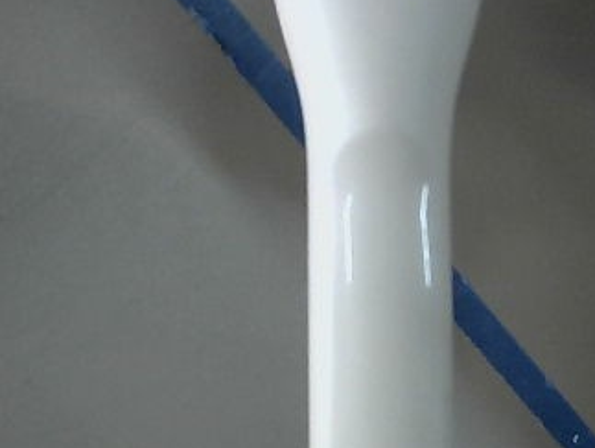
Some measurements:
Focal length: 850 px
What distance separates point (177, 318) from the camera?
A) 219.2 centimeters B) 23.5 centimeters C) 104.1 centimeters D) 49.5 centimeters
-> B) 23.5 centimeters
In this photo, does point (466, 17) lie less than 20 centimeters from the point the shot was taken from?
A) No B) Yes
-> B) Yes
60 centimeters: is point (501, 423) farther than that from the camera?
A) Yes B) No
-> B) No
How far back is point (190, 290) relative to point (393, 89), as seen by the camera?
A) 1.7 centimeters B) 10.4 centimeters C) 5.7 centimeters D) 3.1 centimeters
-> B) 10.4 centimeters
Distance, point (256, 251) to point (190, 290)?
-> 2.1 centimeters
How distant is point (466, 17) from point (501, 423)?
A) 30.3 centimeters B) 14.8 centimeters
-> B) 14.8 centimeters
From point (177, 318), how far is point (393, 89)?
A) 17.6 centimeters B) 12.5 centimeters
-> B) 12.5 centimeters
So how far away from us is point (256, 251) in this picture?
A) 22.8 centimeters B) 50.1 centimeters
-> A) 22.8 centimeters
